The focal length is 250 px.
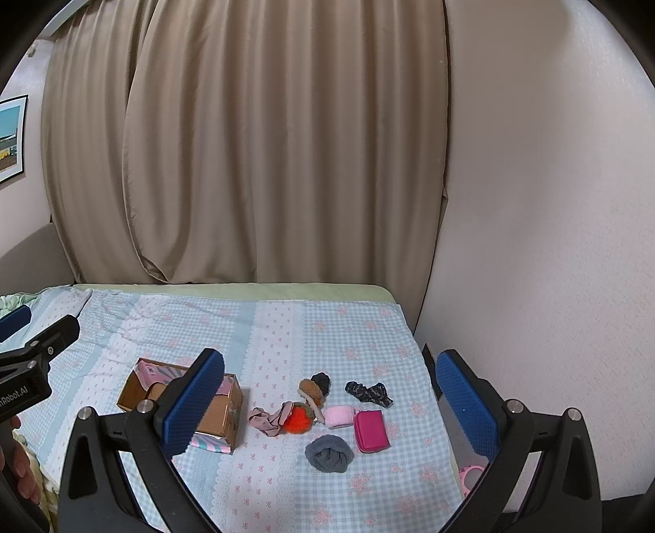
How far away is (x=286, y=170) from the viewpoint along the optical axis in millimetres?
898

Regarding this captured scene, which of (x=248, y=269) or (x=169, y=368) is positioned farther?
(x=248, y=269)

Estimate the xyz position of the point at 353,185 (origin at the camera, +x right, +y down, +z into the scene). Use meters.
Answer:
(0.098, -0.363, 0.925)

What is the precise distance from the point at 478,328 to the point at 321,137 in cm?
84.1

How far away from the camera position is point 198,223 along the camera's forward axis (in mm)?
951

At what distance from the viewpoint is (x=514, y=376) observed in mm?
482

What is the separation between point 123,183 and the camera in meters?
0.751

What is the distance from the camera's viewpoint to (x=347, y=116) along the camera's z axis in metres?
0.772

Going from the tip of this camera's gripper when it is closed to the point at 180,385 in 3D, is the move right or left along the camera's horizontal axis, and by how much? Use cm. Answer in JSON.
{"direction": "left", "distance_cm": 5.7}

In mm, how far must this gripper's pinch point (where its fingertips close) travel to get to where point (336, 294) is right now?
914

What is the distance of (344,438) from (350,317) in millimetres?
459

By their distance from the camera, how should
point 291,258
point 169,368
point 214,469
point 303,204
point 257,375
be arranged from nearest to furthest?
point 214,469 < point 169,368 < point 257,375 < point 303,204 < point 291,258

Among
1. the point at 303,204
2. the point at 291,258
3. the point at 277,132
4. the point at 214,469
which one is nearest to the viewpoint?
the point at 214,469

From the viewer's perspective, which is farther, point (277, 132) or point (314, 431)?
point (277, 132)

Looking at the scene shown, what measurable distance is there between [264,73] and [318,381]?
3.328ft

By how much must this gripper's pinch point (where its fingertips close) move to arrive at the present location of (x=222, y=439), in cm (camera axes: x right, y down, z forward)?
(-23.2, 31.3, 30.3)

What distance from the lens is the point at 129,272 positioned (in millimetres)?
1013

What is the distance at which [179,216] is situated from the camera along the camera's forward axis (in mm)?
902

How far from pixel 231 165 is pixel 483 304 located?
1.007 metres

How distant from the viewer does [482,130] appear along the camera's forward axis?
1.810ft

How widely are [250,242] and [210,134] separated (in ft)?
1.669

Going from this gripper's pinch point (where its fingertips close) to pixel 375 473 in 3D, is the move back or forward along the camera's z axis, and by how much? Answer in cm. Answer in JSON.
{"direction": "forward", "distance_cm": 30.2}

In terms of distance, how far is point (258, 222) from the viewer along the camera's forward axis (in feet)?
3.259

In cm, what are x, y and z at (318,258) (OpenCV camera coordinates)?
(-4.0, -8.7, 109.5)

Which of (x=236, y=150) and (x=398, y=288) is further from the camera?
(x=398, y=288)

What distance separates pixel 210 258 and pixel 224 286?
0.140 meters

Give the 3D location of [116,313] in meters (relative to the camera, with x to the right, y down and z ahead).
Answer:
(-0.934, 0.154, 0.813)
